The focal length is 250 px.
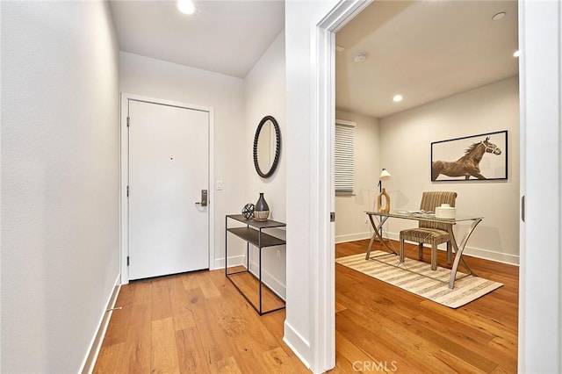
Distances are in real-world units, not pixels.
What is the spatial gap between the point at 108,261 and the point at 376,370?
2.16m

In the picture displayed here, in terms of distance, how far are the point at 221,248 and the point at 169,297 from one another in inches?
36.1

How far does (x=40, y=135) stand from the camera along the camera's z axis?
0.90 metres

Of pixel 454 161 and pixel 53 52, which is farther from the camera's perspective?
pixel 454 161

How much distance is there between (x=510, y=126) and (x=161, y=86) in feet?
15.2

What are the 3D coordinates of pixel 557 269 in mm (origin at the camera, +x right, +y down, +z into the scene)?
(667, 200, 594)

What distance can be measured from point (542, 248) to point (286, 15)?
74.4 inches

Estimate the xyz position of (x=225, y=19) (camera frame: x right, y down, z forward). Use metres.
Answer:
(-0.50, -1.50, 2.21)

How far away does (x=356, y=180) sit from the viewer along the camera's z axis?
4.99 m

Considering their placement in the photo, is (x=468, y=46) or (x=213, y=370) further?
(x=468, y=46)

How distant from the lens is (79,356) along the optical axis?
126 centimetres

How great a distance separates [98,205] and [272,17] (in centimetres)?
210

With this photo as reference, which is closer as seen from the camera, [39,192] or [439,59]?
[39,192]

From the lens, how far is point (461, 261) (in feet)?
10.2

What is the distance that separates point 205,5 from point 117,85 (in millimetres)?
1252

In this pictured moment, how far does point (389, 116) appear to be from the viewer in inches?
200

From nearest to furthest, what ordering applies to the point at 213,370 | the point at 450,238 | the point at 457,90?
1. the point at 213,370
2. the point at 450,238
3. the point at 457,90

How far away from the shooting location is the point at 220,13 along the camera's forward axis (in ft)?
6.98

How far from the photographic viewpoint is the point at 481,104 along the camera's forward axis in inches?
144

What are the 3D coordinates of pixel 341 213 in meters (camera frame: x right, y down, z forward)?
(1.16, 0.52, 4.74)

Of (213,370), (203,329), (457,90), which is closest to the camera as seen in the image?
(213,370)

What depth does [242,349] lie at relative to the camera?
162cm

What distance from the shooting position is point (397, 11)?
81.5 inches
